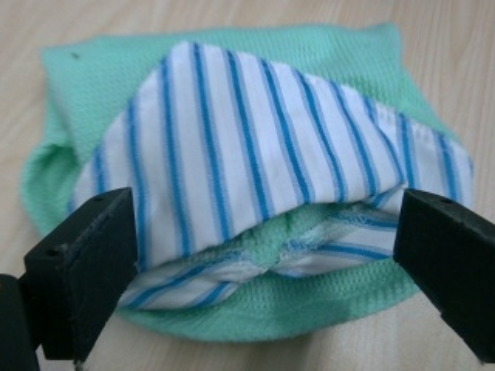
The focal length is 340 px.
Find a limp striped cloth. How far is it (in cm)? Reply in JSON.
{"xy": [245, 142], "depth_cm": 11.3}
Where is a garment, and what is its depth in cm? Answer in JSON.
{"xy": [353, 294], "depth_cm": 12.8}
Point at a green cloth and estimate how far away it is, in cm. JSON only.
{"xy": [98, 68], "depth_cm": 14.1}
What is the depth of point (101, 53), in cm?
14.8
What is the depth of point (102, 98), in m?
0.13
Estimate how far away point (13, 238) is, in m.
0.13
